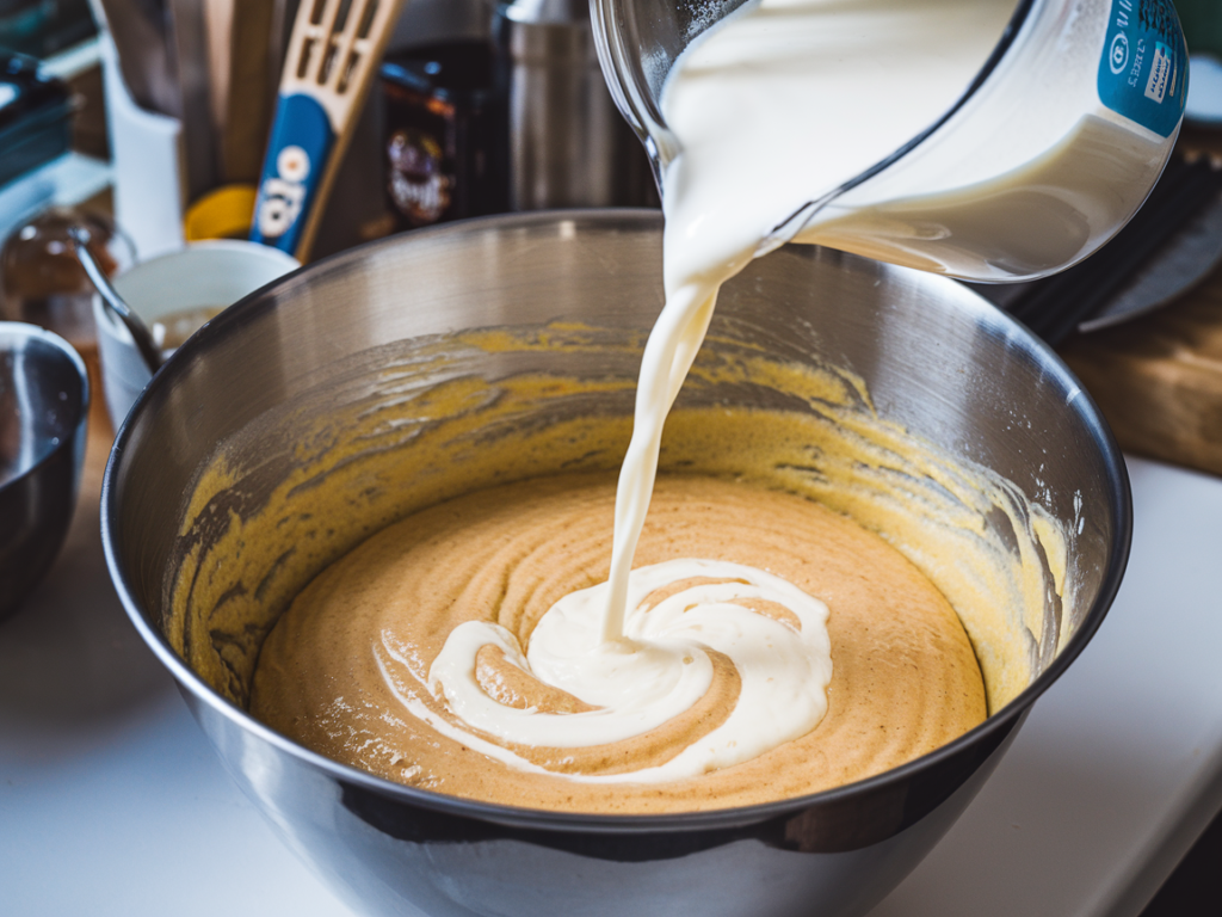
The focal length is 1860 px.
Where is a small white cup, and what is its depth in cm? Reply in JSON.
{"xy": [176, 296], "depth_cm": 70.5}
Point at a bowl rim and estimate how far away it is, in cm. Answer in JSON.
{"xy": [571, 817], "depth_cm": 43.7}
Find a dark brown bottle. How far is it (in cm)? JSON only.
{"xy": [442, 135], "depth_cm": 75.3}
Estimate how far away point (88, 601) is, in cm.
63.8
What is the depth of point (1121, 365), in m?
0.72
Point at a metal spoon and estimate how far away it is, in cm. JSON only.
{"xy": [116, 301], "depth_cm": 62.3}
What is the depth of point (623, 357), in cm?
68.6
